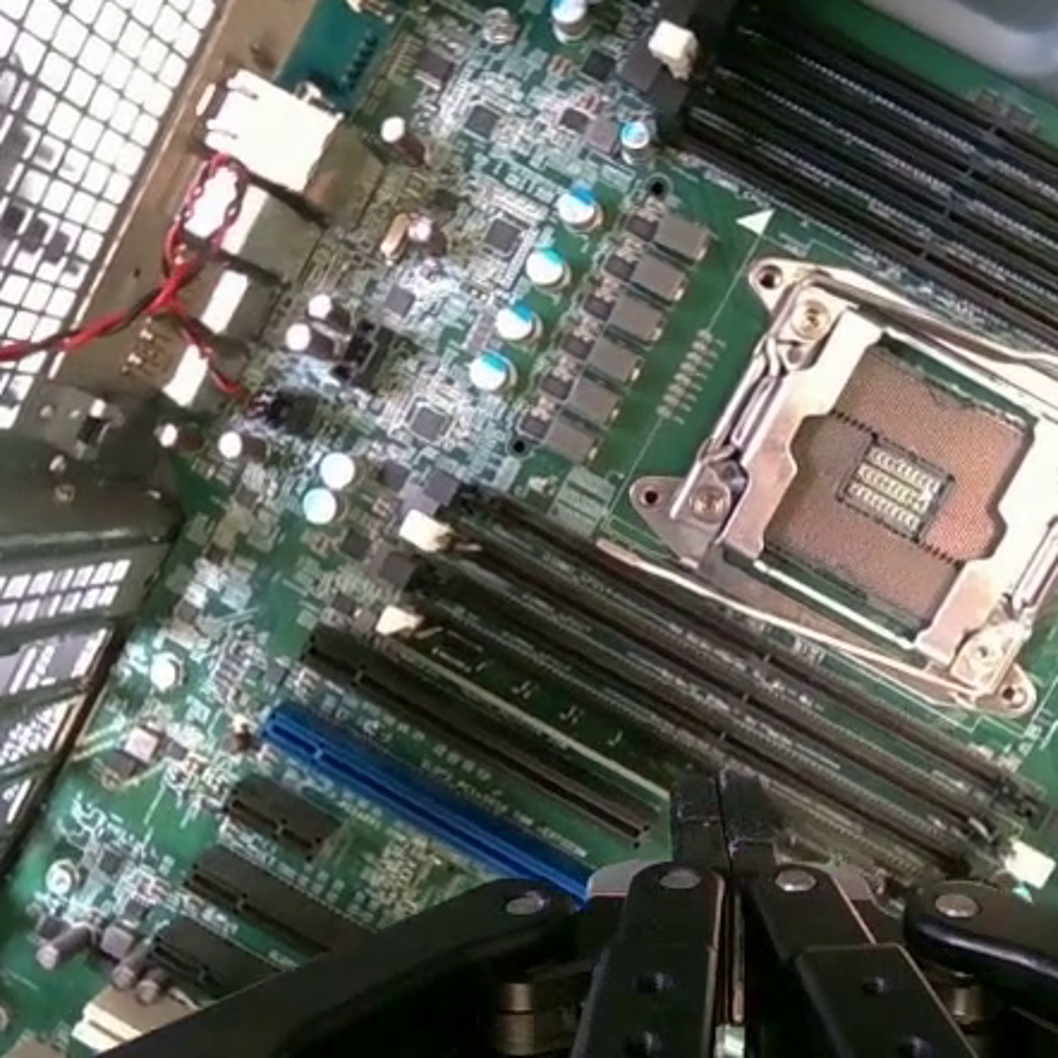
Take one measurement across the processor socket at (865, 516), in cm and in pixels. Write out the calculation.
Actual size: about 7.3 cm
Opposite edges: (820, 627), (947, 322)
Apparent size = sqrt((947 - 820)^2 + (627 - 322)^2) = 330 px
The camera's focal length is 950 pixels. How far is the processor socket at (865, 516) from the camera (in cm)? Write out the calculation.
Depth = focal length * actual size / apparent size = 950 * 7.3 / 330 = 21.0 cm
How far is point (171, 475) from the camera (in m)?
0.223
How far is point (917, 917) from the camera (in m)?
0.103
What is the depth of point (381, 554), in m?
0.218
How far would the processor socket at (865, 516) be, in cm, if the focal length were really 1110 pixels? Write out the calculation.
Depth = focal length * actual size / apparent size = 1110 * 7.3 / 330 = 24.6 cm
